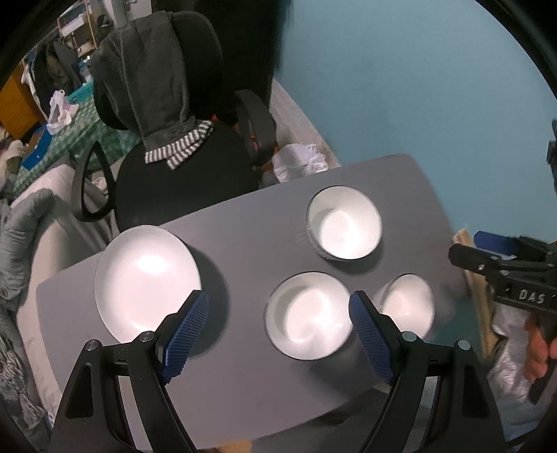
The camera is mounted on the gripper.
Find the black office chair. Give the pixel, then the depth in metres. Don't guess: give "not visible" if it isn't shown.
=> column 181, row 181, 0.574 metres
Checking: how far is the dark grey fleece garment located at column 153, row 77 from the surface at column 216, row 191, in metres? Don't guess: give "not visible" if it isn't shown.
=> about 0.427 metres
